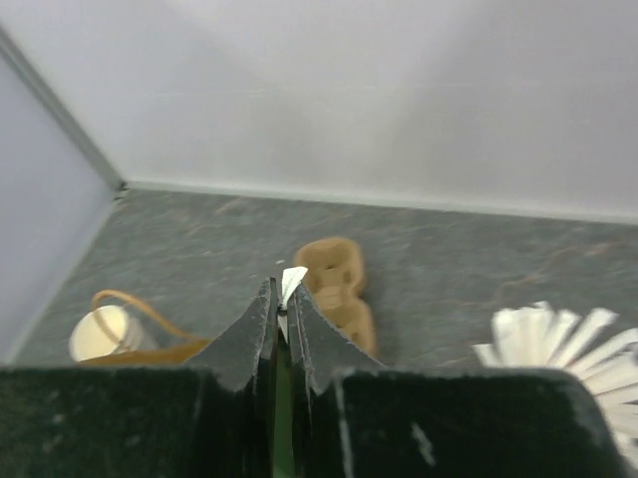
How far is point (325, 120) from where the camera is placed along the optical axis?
733 millimetres

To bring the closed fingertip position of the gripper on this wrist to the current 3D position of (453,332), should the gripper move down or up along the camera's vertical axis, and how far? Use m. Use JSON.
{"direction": "down", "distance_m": 0.119}

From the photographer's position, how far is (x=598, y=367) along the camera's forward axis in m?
0.41

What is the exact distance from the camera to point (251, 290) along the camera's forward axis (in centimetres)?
76.6

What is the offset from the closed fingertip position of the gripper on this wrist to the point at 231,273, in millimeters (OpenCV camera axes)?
(-152, 47, 650)

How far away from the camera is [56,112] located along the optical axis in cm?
88.0

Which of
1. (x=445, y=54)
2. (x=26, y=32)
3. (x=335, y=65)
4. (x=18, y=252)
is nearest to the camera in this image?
(x=445, y=54)

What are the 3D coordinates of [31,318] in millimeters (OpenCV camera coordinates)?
(-590, 163, 838)

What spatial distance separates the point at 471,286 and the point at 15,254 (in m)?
0.88

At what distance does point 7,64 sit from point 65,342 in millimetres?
549

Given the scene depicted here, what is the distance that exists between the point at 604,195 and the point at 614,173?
47 mm

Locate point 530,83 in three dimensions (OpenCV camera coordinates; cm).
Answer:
(27.8, -20.6, 58.7)

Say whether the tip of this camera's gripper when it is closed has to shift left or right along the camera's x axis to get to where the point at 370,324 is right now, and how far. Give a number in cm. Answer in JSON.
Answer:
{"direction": "right", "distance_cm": 8.2}

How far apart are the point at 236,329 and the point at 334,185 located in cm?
76.8

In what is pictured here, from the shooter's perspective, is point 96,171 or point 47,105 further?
point 96,171

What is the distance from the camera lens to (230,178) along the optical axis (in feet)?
3.05

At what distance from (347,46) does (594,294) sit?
1.637 ft

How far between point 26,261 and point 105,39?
1.609 ft

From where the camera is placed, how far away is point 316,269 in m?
0.70

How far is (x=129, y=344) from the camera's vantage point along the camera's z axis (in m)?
0.59

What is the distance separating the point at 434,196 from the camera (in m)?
0.80

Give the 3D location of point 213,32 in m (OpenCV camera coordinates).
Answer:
(-0.164, -0.321, 0.657)

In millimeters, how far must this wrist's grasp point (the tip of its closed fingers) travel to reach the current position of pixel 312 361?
71

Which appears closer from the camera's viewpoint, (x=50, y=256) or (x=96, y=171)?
(x=50, y=256)

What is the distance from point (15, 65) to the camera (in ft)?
2.59

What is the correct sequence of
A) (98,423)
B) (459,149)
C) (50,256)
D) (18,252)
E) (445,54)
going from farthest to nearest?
(50,256) → (18,252) → (459,149) → (445,54) → (98,423)

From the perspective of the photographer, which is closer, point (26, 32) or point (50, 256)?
point (26, 32)
